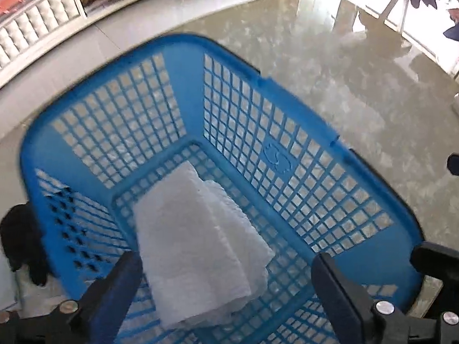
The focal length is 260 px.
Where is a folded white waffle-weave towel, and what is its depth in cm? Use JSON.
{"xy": [200, 243], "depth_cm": 18.1}
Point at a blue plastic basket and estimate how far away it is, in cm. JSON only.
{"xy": [309, 172], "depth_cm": 17.1}
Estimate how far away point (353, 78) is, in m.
0.341
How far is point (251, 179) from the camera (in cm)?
25.2
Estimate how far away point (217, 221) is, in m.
0.186
